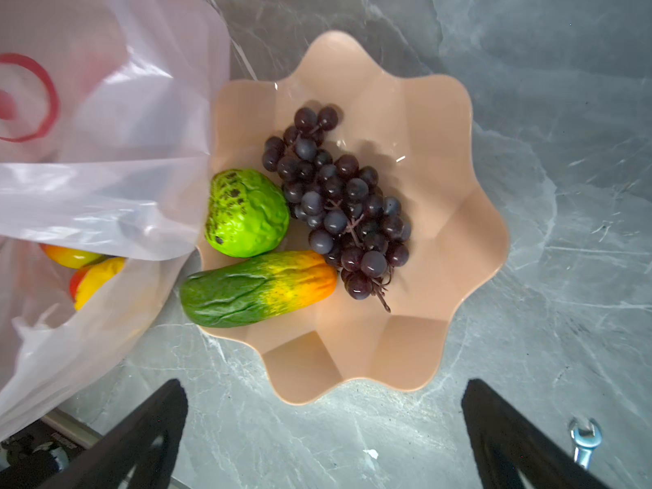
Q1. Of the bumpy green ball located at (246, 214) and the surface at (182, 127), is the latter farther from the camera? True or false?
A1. False.

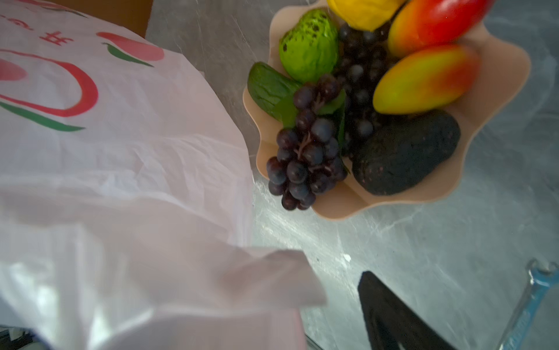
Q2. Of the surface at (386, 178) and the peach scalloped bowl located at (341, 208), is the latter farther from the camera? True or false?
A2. True.

